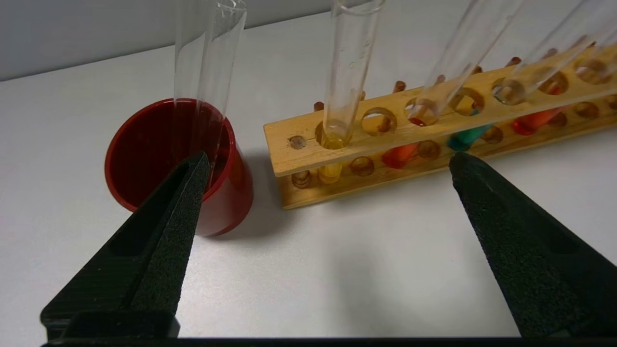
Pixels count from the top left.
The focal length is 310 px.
From the viewpoint of this photo, the spot at pixel <396, 37> is 335 millimeters away.
From where the picture was taken, the spot at pixel <457, 237> is about 253 millimeters away.
In the depth comparison of the spot at pixel <89, 146> and the spot at pixel <308, 267>, the closer one is the spot at pixel <308, 267>.
